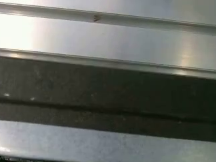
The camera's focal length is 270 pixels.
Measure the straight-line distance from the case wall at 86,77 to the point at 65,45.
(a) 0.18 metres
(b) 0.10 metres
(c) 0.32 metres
a
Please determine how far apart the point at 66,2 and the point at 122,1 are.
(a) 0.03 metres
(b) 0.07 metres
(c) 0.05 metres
c
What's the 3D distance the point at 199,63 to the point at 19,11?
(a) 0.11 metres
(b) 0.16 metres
b
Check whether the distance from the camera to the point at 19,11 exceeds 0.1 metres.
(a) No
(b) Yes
b
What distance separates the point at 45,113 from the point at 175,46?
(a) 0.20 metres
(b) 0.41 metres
a
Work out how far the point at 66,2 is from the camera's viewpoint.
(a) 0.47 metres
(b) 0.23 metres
b
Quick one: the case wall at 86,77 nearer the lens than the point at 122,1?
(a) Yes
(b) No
a
